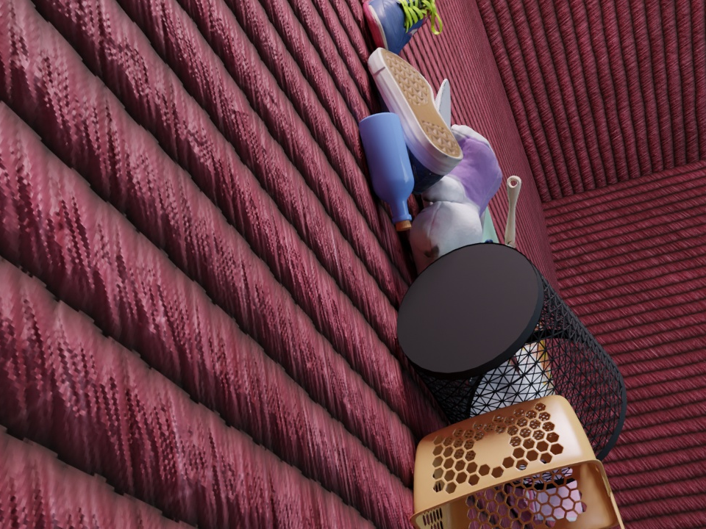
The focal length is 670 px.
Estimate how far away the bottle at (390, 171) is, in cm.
76.5
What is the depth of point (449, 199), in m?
0.829
